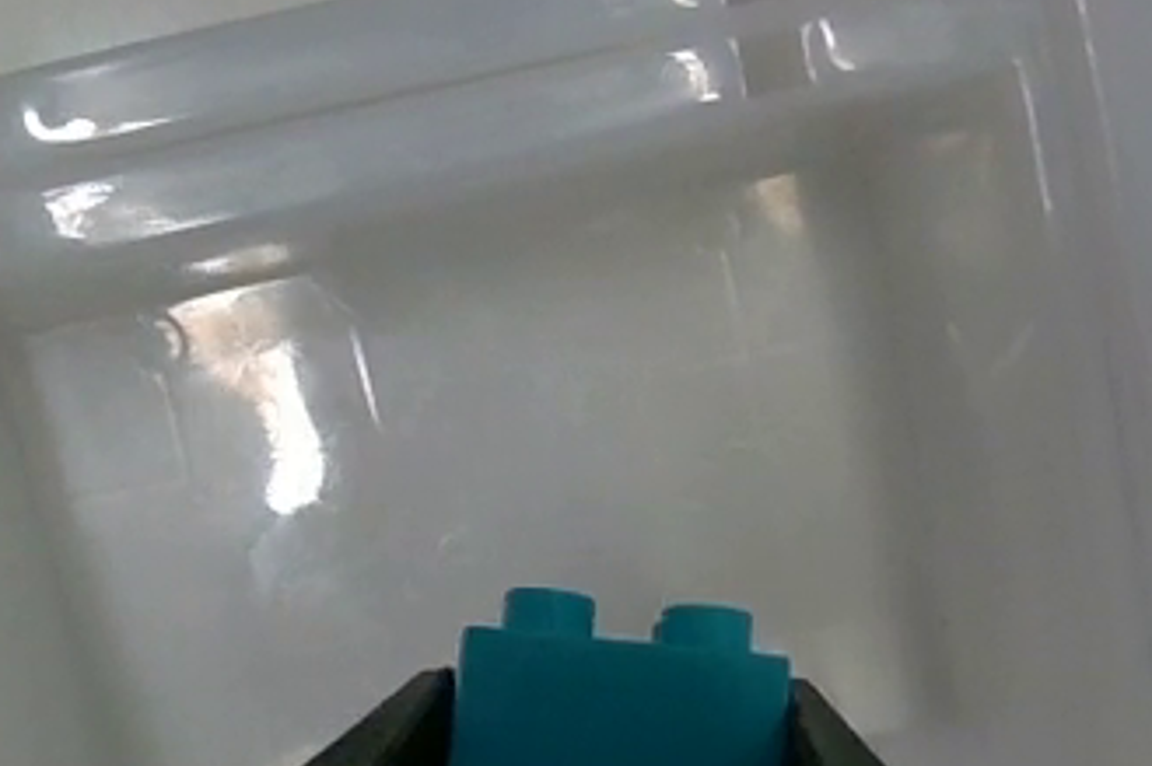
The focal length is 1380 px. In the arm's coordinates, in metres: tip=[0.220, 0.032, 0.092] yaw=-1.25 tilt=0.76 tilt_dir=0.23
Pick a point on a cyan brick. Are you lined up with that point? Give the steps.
Cyan brick: at (618, 718)
Going straight down, the gripper lands at: (609, 702)
Gap right in the image ≈ 0.001 m
Gap up in the image ≈ 0.003 m
Image right, in the arm's axes = (cos(yaw), sin(yaw)) = (cos(-1.25), sin(-1.25)) = (0.315, -0.949)
Image up, in the arm's axes = (-sin(yaw), cos(yaw)) = (0.949, 0.315)
Move = gap right * image right + gap up * image up = 0.001 * (0.315, -0.949) + 0.003 * (0.949, 0.315) = (0.003, 0.000) m
New position = tip + move = (0.220, 0.032) + (0.003, 0.000) = (0.223, 0.032) m
Length of the move = sqrt(0.003^2 + 0.000^2) = 0.003 m
Lined up (within 0.02 m)? 0.003 < 0.02, so yes
